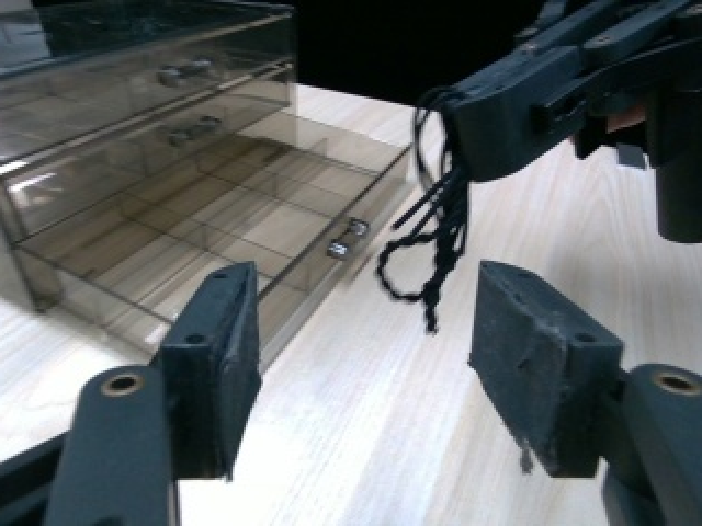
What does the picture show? A black gripper faces a smoky see-through organizer with an open drawer on a pale wood-grain surface, while another black arm holds a braided black cord.
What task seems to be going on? The robot seems to be handling a black cord, perhaps to put it in the open drawer.
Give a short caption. Robot arms beside an open drawer
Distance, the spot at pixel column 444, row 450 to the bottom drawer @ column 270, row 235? 15.9cm
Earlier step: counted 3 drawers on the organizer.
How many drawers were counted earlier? 3 drawers were counted.
